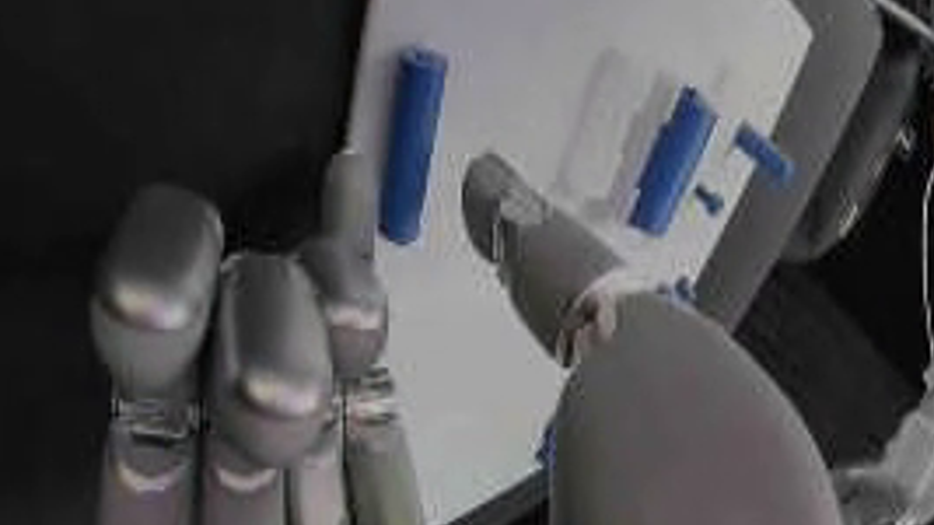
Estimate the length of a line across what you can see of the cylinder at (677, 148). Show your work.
Real size ≈ 6.0 cm
Edge pixels: (641, 228), (701, 98)
Size in pixels = √((701 - 641)² + (228 - 98)²) = 143 px
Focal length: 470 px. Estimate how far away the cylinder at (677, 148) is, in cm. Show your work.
Distance = focal length × real size / size in pixels = 470 × 6.0 / 143 = 19.7 cm
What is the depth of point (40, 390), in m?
0.123
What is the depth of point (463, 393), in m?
0.259
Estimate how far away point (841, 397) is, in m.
1.635
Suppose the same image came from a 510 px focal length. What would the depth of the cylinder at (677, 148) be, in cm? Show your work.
Distance = focal length × real size / size in pixels = 510 × 6.0 / 143 = 21.4 cm
